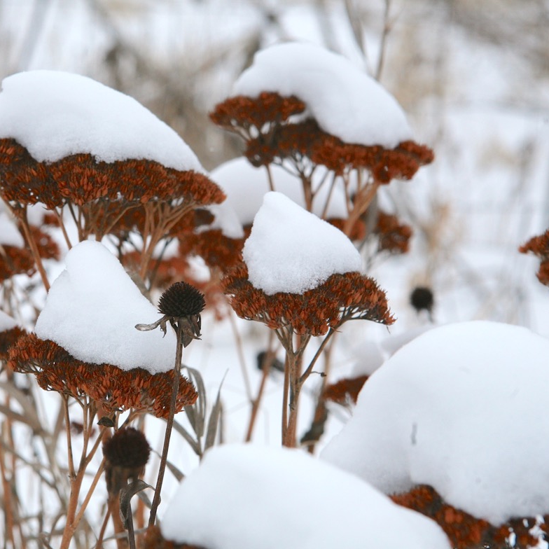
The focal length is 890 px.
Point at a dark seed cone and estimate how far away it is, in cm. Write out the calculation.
Position in the image: (124, 459)
Opposite edges: (113, 496), (134, 428)
Apparent span = √((134 − 113)² + (496 − 428)²) = 71 px
True span ≈ 2.3 cm
Depth = focal length × true span / apparent span = 890 × 2.3 / 71 = 28.8 cm
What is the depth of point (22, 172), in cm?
35.6
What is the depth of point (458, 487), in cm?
27.6
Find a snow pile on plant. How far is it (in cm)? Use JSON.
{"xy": [78, 121], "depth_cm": 35.8}
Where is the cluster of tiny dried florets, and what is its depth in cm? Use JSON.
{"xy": [92, 190], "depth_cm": 34.2}
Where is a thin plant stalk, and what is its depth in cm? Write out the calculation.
Position in the image: (169, 428)
Opposite edges: (153, 524), (181, 328)
Apparent span = √((181 − 153)² + (524 − 328)²) = 198 px
True span ≈ 7.0 cm
Depth = focal length × true span / apparent span = 890 × 7.0 / 198 = 31.5 cm
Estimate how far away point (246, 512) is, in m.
0.251
